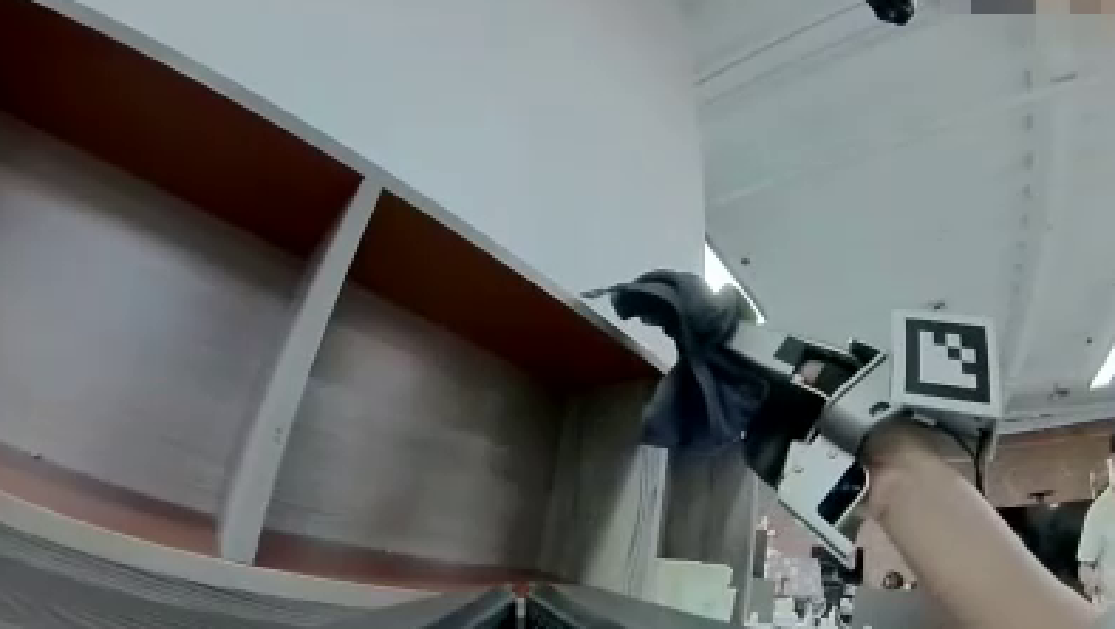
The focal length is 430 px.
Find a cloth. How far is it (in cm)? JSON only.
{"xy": [703, 403], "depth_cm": 31.4}
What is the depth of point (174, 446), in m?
0.239
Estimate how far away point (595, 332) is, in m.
0.342
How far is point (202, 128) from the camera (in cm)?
18.8
